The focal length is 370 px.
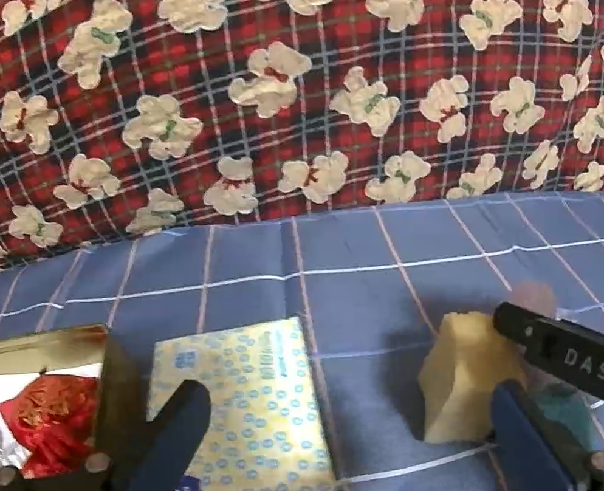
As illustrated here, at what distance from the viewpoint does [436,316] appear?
27.2 centimetres

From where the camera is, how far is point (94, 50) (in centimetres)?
25.5

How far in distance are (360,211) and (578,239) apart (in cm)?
26.0

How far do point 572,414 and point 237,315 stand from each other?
260 mm

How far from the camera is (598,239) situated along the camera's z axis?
1.111 ft

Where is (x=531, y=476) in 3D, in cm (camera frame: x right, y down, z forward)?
(5.4, 5.5, 6.4)

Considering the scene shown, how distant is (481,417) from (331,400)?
0.309 ft

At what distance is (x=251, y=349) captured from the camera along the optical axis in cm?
19.3

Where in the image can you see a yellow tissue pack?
[243,449]

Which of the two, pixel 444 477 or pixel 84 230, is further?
pixel 84 230

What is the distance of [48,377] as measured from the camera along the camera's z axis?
181 millimetres

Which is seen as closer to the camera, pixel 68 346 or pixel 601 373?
pixel 601 373

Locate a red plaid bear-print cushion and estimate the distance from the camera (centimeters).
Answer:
(268, 48), 29.5 centimeters

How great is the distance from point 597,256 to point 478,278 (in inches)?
6.56

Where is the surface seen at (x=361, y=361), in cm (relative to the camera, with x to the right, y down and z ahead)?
(4.0, 7.9, 24.2)

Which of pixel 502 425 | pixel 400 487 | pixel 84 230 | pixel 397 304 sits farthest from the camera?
pixel 84 230

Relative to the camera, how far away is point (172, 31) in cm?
26.6

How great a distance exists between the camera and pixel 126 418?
0.201 meters

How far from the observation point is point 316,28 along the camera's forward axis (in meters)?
0.289
